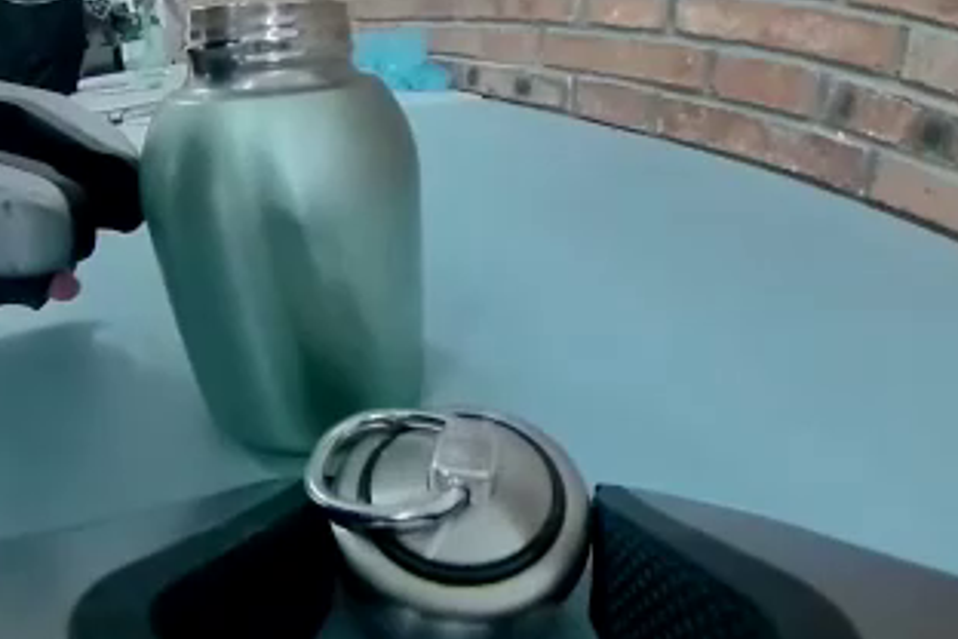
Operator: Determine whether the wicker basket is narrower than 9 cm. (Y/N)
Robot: can't see any wicker basket
